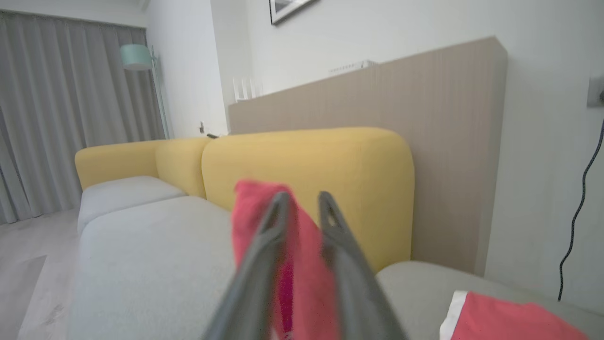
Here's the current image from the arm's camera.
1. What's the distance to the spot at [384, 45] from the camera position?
Depth: 1.00 m.
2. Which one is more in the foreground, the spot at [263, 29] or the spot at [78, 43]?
Should be the spot at [263, 29].
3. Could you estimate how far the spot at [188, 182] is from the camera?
I'd estimate 1.48 m.
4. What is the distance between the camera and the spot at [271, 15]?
It's roughly 1.43 m from the lens.
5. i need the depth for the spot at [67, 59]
Maybe 2.29 m.
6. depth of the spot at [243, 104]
Roughly 1.48 m from the viewpoint.
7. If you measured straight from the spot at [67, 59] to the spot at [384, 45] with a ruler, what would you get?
3.20 m
